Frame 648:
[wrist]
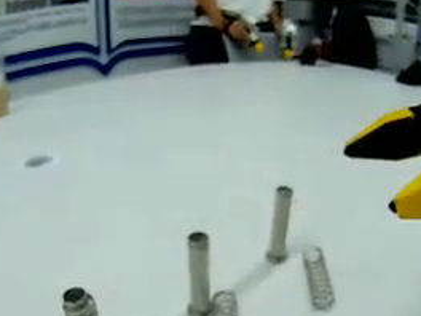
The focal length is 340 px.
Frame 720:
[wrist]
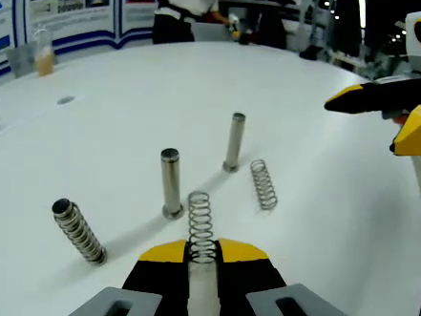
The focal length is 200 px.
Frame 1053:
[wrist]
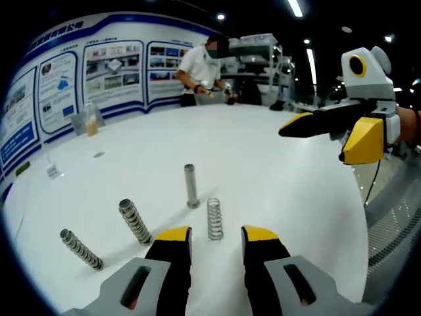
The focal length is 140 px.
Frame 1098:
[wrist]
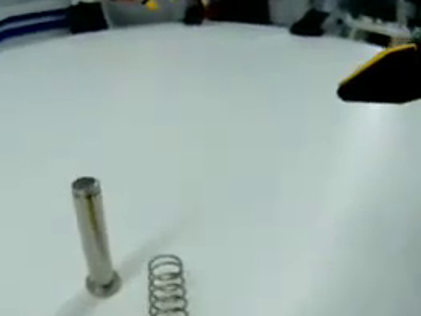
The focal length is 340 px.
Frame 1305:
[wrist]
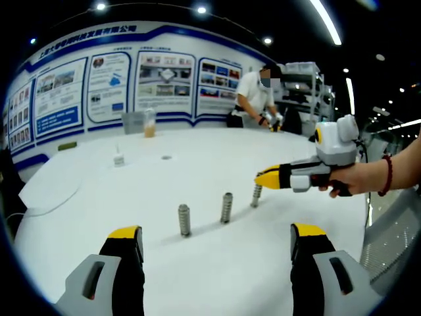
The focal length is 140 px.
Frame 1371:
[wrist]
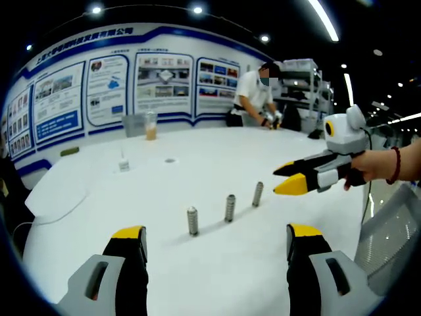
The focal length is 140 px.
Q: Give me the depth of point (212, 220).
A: 24.6 centimetres
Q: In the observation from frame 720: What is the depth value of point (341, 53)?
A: 416.1 centimetres
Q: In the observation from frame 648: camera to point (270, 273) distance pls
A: 22.9 centimetres
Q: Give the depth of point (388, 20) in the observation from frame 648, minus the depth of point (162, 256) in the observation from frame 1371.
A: 295.2 centimetres
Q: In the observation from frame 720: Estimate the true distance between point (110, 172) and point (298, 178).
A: 19.3 centimetres
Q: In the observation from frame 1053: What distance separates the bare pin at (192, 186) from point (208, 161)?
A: 12.8 centimetres
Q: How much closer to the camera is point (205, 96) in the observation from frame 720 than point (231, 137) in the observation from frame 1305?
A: 55.2 centimetres
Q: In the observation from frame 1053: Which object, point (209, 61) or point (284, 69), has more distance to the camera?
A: Point (284, 69)
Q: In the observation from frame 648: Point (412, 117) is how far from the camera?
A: 16.8 centimetres
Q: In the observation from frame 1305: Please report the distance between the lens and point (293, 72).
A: 174.8 centimetres
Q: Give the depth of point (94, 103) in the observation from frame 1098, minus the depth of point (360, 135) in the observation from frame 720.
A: 9.2 centimetres
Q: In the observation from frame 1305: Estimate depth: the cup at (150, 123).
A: 75.0 centimetres
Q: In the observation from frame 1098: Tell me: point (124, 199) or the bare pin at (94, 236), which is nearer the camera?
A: The bare pin at (94, 236)
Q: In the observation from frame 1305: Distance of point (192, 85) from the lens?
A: 206.3 centimetres
